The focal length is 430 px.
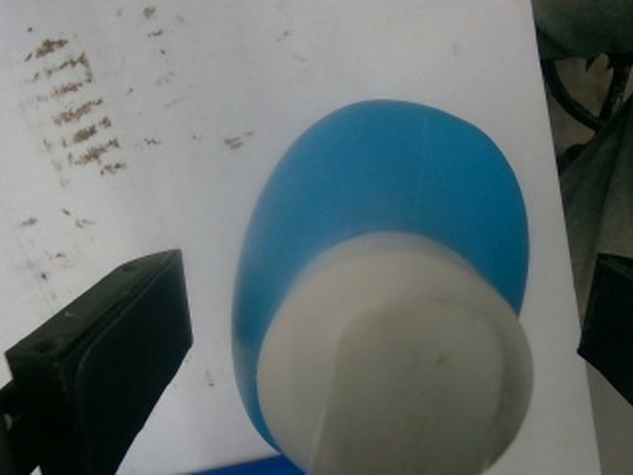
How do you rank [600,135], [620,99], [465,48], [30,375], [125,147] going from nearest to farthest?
[30,375] → [465,48] → [125,147] → [600,135] → [620,99]

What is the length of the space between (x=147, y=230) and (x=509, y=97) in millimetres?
208

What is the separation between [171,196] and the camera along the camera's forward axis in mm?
240

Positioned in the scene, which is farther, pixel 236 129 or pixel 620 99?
pixel 620 99

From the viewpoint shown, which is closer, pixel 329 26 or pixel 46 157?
pixel 329 26

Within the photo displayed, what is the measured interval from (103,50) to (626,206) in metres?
0.400

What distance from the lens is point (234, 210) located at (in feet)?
0.785

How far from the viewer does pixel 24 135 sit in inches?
9.36

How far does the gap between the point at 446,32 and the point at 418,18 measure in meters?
0.016

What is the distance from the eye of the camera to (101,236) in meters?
0.248

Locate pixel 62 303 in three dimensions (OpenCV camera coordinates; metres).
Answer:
(-0.149, 0.039, 0.259)

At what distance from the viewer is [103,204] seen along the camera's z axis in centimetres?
24.3

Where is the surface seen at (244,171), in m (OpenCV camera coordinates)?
(-0.038, -0.036, 0.234)

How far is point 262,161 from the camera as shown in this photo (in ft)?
0.761

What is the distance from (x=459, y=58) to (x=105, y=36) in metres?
0.180

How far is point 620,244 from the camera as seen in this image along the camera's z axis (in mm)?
350

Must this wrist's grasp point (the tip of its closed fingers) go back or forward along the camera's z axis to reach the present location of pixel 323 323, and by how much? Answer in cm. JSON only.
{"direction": "back", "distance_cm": 6.8}

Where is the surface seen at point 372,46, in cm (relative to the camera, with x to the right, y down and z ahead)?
(2.9, -9.7, 21.6)

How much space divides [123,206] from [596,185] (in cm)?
38.6

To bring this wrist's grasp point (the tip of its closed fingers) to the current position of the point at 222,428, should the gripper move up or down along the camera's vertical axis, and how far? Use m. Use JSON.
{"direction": "down", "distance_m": 0.112}

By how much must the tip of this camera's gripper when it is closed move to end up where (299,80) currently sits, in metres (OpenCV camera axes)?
(-0.025, -0.089, 0.109)

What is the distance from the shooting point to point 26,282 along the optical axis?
258mm

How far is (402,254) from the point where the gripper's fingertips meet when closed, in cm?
6.4

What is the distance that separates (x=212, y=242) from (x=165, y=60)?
0.098 m

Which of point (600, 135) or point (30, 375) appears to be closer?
point (30, 375)

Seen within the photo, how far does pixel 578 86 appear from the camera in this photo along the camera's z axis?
75.9 cm

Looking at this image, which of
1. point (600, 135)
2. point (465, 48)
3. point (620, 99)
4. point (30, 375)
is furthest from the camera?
point (620, 99)
